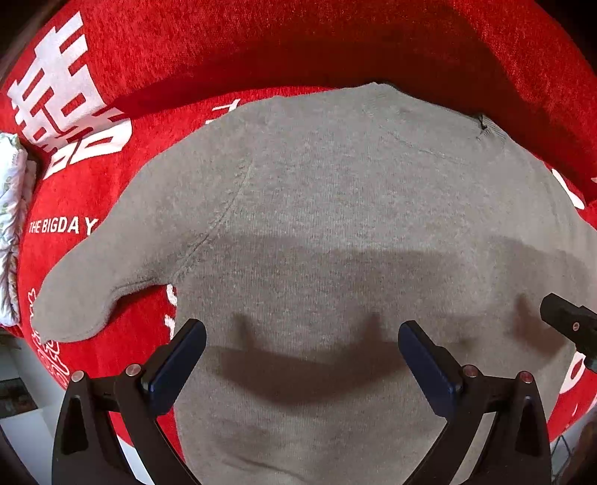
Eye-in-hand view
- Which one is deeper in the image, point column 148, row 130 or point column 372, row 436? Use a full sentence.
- Of the pair point column 372, row 436 and point column 148, row 130, the one farther out is point column 148, row 130.
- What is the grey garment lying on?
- The grey garment is lying on a red fabric covering with white writing.
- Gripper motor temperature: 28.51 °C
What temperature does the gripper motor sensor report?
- 28.51 °C
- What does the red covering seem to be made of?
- It seems to be made of a soft, fuzzy fabric.
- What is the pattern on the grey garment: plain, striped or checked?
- Plain
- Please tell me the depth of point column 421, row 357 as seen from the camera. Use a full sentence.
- Judging by eye, point column 421, row 357 is 8.4 cm from the camera.
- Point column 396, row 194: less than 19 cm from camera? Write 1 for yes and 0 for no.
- 1
